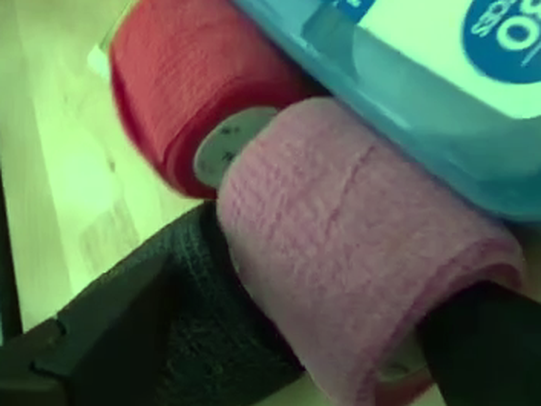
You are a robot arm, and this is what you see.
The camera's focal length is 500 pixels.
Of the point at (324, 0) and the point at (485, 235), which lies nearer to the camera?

the point at (485, 235)

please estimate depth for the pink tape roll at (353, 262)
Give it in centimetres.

8.7 cm

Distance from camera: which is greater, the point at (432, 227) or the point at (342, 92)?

the point at (342, 92)

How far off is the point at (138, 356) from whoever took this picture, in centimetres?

8.1 cm

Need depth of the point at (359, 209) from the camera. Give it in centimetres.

9.0 cm

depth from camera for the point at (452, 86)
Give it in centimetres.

8.6 cm

